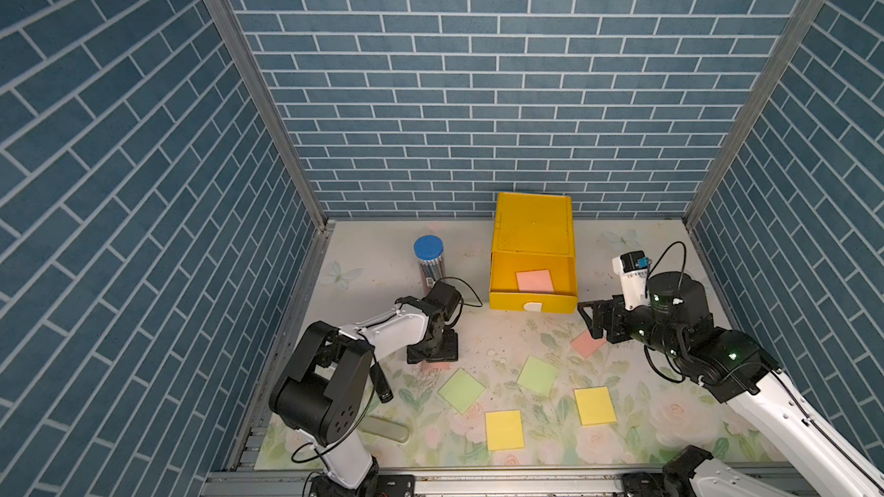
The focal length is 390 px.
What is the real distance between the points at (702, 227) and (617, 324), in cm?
78.6
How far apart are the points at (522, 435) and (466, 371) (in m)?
0.189
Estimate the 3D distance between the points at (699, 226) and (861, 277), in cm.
56.3
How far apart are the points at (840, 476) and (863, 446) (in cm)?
43.5
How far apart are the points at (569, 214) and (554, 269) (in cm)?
14.5
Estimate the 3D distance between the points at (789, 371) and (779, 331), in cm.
9.0
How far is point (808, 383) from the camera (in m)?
0.821
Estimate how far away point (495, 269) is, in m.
0.912
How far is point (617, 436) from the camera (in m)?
0.832
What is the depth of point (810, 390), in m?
0.814
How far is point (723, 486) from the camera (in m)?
0.595
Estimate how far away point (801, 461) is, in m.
0.439
